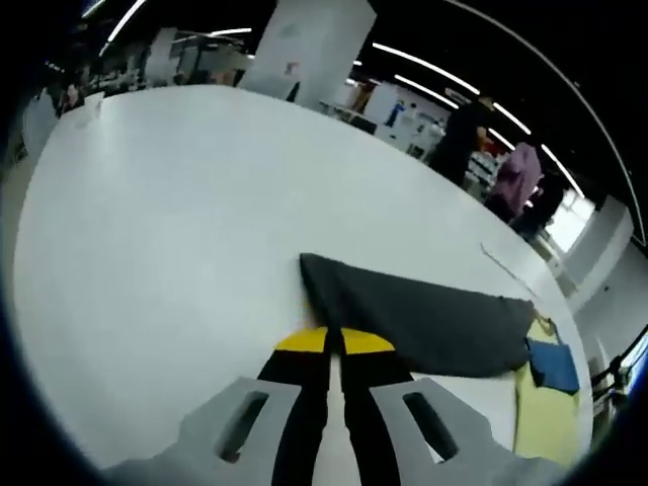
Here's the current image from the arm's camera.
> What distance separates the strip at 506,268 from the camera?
37.7 centimeters
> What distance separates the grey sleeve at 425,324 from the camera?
17.6 centimeters
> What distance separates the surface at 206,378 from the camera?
8.8 centimeters
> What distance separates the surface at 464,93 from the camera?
415.1 centimeters
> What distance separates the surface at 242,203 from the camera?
21.7 centimeters
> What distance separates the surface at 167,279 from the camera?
12.1 centimeters
